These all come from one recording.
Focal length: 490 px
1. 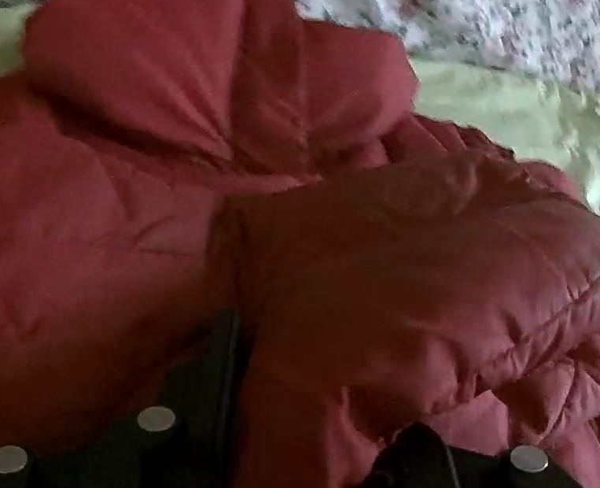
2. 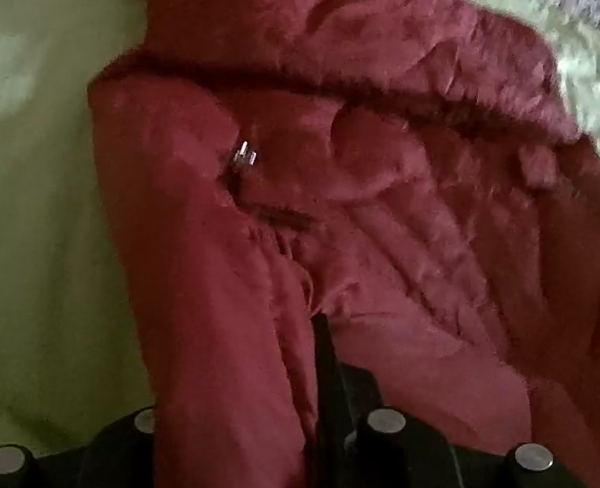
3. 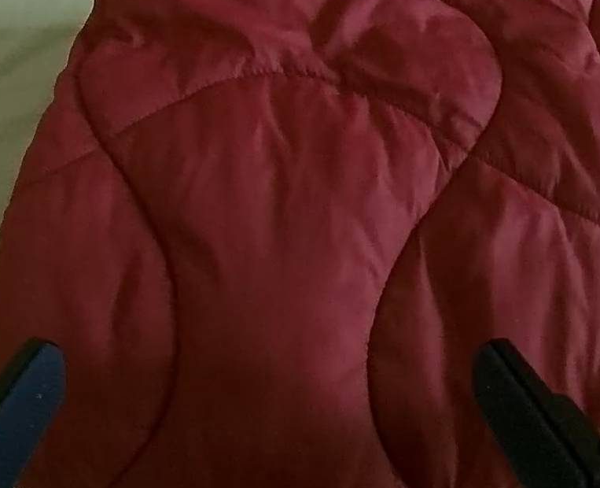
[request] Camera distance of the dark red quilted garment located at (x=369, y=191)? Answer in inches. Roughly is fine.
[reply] 6 inches
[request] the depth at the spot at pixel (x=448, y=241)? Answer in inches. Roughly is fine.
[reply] 6 inches
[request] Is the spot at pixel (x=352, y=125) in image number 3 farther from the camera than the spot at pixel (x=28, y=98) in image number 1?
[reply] no
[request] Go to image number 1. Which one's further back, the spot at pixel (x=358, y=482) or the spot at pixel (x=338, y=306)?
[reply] the spot at pixel (x=338, y=306)
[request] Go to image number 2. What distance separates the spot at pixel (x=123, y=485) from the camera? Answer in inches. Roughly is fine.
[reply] 3 inches
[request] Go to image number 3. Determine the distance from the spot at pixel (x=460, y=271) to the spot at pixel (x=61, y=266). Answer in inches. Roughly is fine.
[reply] 5 inches
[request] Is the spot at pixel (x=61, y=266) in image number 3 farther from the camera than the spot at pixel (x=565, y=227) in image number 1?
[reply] yes
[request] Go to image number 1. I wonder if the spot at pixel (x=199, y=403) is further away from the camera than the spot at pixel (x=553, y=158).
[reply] no
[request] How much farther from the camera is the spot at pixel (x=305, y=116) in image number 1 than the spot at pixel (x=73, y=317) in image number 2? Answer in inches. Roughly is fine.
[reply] 2 inches
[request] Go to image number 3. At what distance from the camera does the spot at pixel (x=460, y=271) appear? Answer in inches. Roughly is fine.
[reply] 6 inches
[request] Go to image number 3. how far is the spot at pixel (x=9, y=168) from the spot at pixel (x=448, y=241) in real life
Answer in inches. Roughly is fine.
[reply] 10 inches
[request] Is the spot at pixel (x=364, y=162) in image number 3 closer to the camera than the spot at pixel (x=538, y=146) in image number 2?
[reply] yes
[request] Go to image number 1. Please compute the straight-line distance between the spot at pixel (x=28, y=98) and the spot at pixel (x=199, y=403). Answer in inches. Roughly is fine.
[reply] 8 inches
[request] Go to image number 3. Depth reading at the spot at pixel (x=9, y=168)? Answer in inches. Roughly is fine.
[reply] 11 inches
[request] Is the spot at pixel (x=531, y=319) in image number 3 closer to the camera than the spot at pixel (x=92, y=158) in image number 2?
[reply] yes
